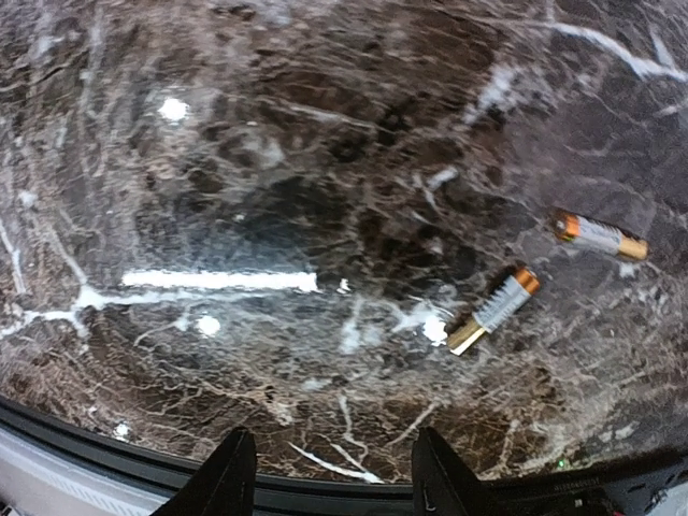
1. how far apart the spot at (385,272) and the spot at (249,426)
Answer in cm.
I'd say 11.0cm.
2. Measure the straight-line distance from the spot at (429,141) to the spot at (258,296). Answer in cm.
The distance is about 8.9cm.
3. From the spot at (407,324), how far is the spot at (330,174) (cm)?
6.6cm or so.
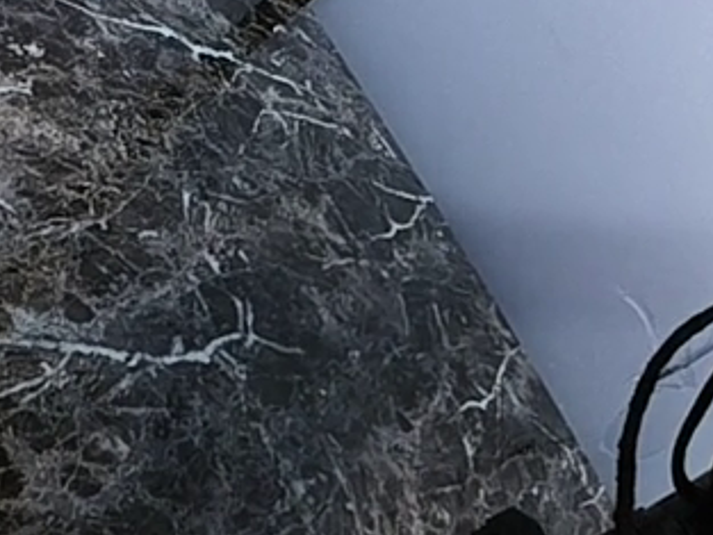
4. how far apart the spot at (30,315) and the spot at (408,155)
Answer in cm.
I'd say 61.9cm.
5. Measure the straight-line distance from the spot at (586,171) to the spot at (620,112). Answer in cm.
The distance is about 7.3cm.
6. From the spot at (654,126), how far is the spot at (115,272) (cm)?
59.4cm or so.
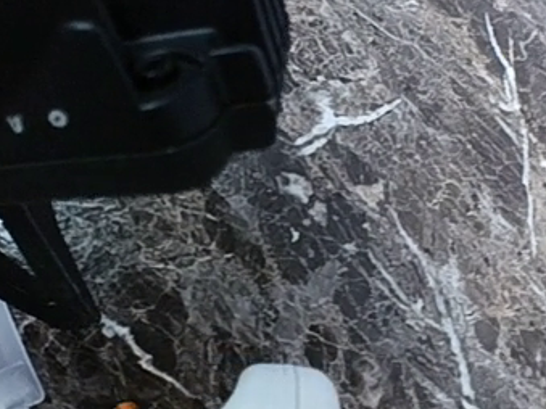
7. how far apart the spot at (18,211) and the spot at (7,359)
Answer in cm.
I'd say 7.6cm.
8. Measure the straight-line distance from the spot at (382,318) to the spot at (103,276). Answer in cm.
The distance is about 11.4cm.
9. From the spot at (400,24), how far is the spot at (123,335) (cm)?
23.0cm or so.
